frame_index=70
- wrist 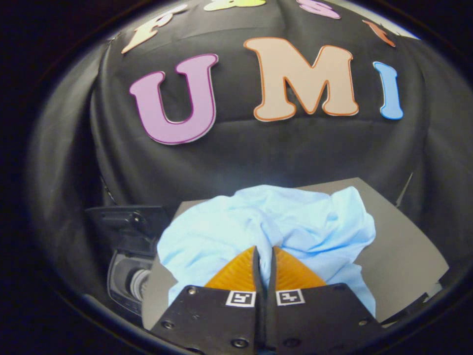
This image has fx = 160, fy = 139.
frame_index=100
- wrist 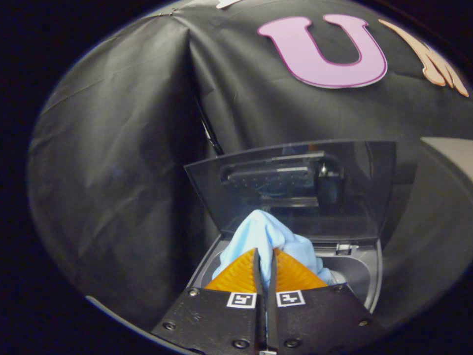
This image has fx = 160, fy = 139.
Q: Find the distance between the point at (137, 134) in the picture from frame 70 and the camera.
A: It's roughly 455mm from the lens.
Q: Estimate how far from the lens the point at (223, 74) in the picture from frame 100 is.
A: 373mm, roughly.
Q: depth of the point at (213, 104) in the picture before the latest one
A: Looks like 380mm.
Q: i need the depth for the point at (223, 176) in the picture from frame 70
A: It's about 512mm away.
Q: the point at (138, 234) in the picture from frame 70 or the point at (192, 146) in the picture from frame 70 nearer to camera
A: That's the point at (138, 234) in the picture from frame 70.
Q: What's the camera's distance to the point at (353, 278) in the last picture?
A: It's roughly 168mm from the lens.
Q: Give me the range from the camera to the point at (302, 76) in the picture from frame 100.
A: Maybe 302mm.
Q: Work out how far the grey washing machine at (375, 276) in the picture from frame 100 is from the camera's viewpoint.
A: 135mm or so.
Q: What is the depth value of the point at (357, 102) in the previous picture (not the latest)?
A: Close to 335mm.
